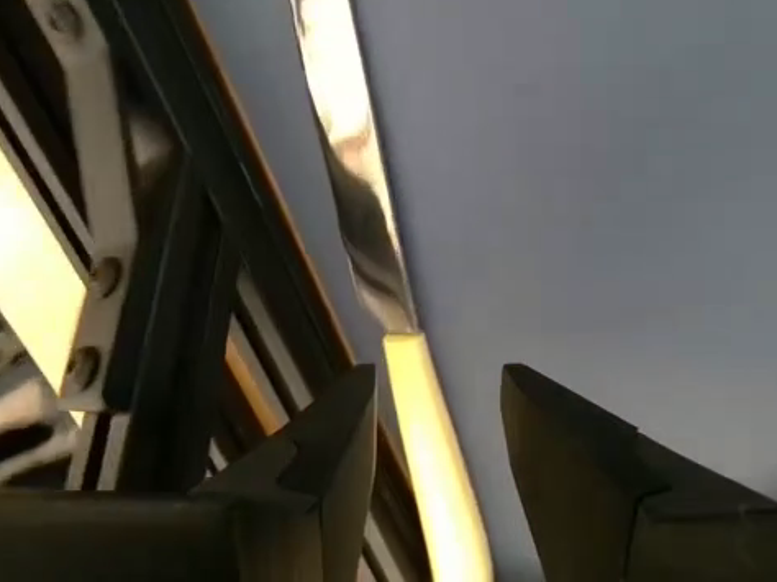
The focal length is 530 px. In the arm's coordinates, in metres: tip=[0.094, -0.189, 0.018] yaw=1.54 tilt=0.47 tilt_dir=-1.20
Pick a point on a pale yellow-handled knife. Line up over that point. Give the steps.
Pale yellow-handled knife: pixel (451, 517)
Going straight down, the gripper lands at: (473, 324)
Offset right in the picture ≈ 0.003 m
Offset up in the picture ≈ -0.057 m
Picture right, in the arm's axes = (cos(yaw), sin(yaw)) = (cos(1.54), sin(1.54)) = (0.031, 1.000)
Picture up, in the arm's axes = (-sin(yaw), cos(yaw)) = (-1.000, 0.031)
Move = offset right · picture right + offset up · picture up = 0.003 · (0.031, 1.000) + (-0.057) · (-1.000, 0.031) = (0.057, 0.001) m
Target = tip + move = (0.094, -0.189) + (0.057, 0.001) = (0.151, -0.188) m
Distance to move = √(0.057² + 0.001²) = 0.057 m
Already lined up (within 0.02 m)? 0.057 ≥ 0.02, so no
